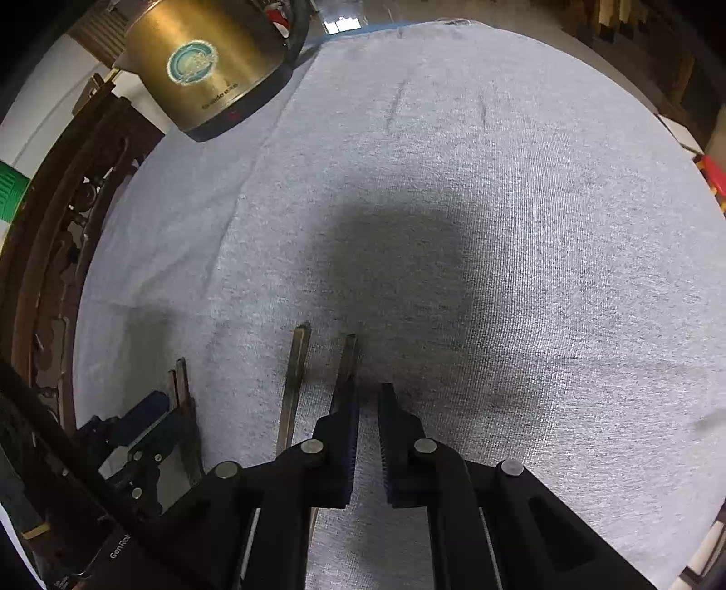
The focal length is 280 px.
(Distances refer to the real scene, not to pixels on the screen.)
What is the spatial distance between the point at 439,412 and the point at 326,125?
0.231 metres

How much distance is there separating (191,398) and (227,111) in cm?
28.2

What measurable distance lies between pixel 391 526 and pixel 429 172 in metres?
0.207

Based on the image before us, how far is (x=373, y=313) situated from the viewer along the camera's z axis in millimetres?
145

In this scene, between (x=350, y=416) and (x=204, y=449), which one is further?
(x=204, y=449)

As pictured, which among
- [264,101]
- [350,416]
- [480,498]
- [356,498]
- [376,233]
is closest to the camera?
[480,498]

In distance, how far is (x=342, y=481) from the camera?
7.0cm

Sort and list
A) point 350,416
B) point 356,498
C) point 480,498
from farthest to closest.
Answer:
1. point 356,498
2. point 350,416
3. point 480,498

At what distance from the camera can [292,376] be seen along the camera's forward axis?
14.8 cm

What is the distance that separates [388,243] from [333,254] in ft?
0.109

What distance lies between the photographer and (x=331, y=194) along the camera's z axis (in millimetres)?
171

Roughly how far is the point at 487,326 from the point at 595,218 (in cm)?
10.3

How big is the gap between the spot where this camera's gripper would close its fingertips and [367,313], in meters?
0.043

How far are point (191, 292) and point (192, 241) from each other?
53 mm

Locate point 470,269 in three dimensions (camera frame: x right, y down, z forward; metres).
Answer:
(0.053, -0.026, 0.136)

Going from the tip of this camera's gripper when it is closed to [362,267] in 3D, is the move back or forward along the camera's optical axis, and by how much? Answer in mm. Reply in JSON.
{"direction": "forward", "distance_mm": 24}

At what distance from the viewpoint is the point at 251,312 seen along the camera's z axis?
0.168 metres

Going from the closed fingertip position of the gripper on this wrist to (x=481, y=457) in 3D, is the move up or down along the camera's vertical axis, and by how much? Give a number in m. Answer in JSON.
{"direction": "down", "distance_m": 0.030}

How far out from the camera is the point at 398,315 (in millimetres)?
141

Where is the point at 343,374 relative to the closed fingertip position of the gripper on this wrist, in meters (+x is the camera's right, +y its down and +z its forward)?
(-0.014, -0.009, 0.013)

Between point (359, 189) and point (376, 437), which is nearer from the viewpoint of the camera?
point (376, 437)

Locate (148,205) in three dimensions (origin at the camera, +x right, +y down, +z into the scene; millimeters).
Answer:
(-298, -156, 265)

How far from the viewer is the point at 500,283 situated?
13.0 centimetres

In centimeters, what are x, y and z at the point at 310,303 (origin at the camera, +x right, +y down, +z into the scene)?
(-3.3, -0.9, 15.7)

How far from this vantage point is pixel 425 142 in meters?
0.161

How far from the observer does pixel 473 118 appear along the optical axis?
0.512ft

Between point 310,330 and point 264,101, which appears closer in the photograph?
point 310,330
